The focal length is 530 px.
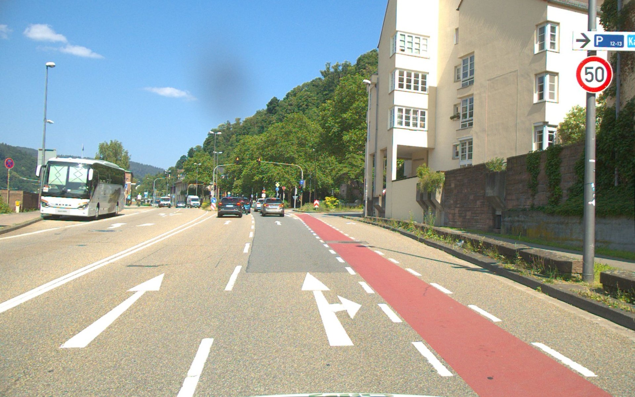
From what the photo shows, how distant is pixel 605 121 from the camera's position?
1637cm

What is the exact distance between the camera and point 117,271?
35.1 ft

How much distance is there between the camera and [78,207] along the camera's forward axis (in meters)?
29.9

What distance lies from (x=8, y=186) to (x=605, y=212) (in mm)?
31109

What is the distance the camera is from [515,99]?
31728 mm

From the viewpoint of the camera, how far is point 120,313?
693 cm

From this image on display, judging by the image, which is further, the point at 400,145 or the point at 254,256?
the point at 400,145

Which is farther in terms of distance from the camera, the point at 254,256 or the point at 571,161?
the point at 571,161

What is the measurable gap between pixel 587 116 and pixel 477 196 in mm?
8971

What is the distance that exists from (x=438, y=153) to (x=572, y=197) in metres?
22.8

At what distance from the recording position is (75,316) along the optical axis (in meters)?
6.80

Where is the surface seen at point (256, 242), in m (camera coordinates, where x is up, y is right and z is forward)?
(-1.52, -2.26, 18.19)

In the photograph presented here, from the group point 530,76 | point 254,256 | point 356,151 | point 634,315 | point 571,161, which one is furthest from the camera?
point 356,151

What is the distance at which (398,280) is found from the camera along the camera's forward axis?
32.4ft

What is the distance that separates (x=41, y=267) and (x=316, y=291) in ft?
20.6

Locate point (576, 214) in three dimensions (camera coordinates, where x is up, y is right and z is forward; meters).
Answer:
(-0.56, 7.79, 16.39)

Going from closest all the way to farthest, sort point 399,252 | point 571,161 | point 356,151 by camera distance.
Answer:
point 399,252 → point 571,161 → point 356,151

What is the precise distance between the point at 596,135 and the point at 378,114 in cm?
2810

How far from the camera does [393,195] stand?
39.0m

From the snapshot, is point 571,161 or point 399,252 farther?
point 571,161

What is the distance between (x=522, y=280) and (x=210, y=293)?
572 centimetres

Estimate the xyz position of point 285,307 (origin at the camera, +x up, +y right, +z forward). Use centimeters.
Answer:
(-149, -51, 741)

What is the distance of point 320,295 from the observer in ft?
27.4
